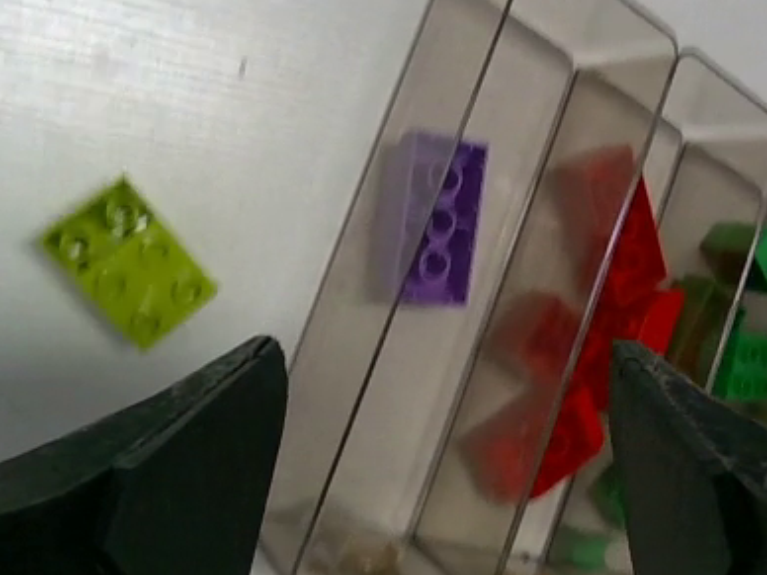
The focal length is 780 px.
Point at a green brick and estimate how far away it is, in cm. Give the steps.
Position in the image: (119, 251)
Opposite edges: (81, 208), (178, 325)
Size in the image = sqrt((178 - 81)**2 + (325 - 208)**2) = 152 px
Real size ~ 4.6 cm
Depth = focal length * real size / size in the image = 780 * 4.6 / 152 = 23.6 cm
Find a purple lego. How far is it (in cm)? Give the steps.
Position in the image: (431, 279)
Opposite edges: (416, 304), (439, 135)
Size in the image = sqrt((439 - 416)**2 + (304 - 135)**2) = 171 px
Real size ~ 6.3 cm
Depth = focal length * real size / size in the image = 780 * 6.3 / 171 = 28.7 cm
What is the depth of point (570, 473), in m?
0.341
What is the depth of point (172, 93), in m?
0.257
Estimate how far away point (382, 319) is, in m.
0.309
